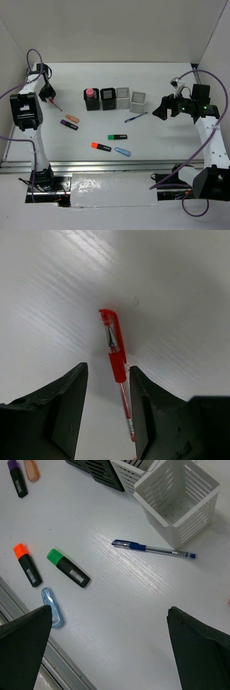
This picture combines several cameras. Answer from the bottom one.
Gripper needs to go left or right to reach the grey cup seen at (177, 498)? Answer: right
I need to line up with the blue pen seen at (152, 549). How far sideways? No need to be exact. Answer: right by 3 inches
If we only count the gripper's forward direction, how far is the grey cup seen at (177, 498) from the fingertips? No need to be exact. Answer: 10 inches
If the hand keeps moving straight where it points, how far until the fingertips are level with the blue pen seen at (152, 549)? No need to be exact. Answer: 8 inches
